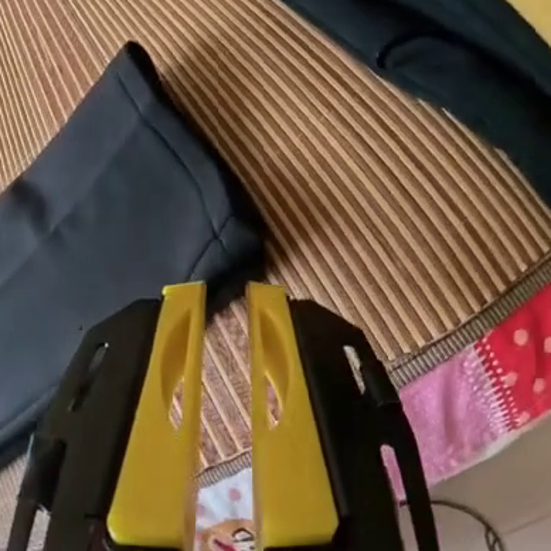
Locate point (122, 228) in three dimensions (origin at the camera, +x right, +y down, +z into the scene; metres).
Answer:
(-0.111, -0.035, 0.275)

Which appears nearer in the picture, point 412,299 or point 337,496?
point 337,496

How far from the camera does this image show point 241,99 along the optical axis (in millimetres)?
276

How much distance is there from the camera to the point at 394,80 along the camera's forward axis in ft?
0.756

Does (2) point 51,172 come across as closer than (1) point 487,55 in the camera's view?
No

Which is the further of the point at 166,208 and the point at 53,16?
the point at 53,16

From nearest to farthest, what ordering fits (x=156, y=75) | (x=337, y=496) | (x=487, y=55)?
(x=337, y=496)
(x=487, y=55)
(x=156, y=75)

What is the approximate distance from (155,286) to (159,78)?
7.01 inches

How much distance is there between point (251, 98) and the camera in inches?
10.75

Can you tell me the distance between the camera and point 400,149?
0.239 metres

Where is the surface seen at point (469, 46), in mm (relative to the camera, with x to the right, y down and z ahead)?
(120, -138, 205)

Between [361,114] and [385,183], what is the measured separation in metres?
0.051

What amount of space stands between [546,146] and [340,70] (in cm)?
14.3

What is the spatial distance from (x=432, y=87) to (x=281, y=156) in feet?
0.350

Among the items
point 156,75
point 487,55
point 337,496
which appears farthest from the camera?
point 156,75

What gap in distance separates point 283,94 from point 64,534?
0.278 meters

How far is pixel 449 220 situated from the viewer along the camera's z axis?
0.225 metres

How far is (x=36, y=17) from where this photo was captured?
1.247 feet

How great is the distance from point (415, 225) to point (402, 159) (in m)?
0.043

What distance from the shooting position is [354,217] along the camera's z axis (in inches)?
9.53

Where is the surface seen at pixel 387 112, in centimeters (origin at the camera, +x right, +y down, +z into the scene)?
(7.4, -10.5, 24.4)

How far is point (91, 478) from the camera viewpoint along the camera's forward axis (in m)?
0.061

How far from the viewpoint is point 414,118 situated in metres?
0.239
